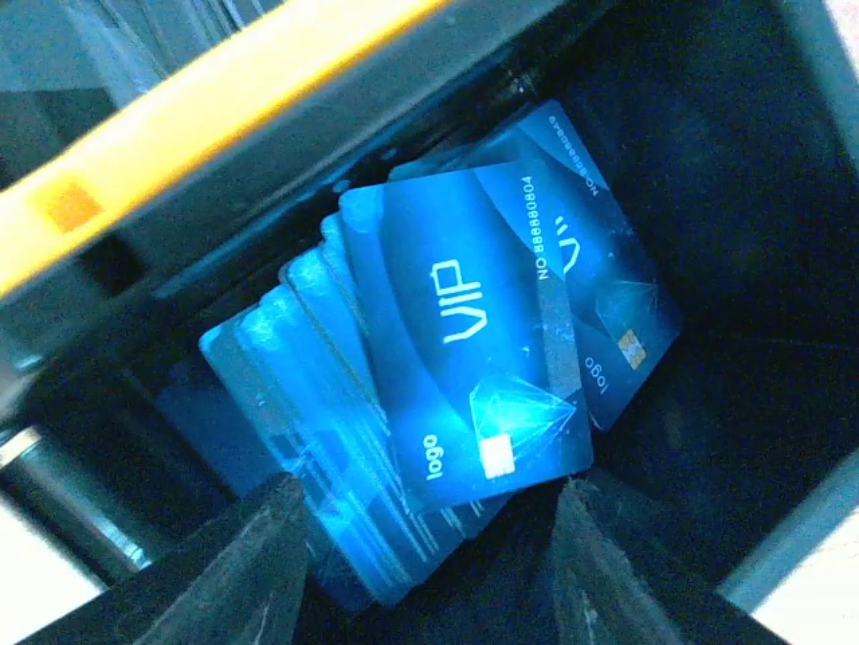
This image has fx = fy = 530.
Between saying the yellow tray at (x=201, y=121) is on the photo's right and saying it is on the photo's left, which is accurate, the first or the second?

The second.

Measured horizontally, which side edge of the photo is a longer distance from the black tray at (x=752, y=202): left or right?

Left.

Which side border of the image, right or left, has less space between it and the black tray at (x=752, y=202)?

Right.

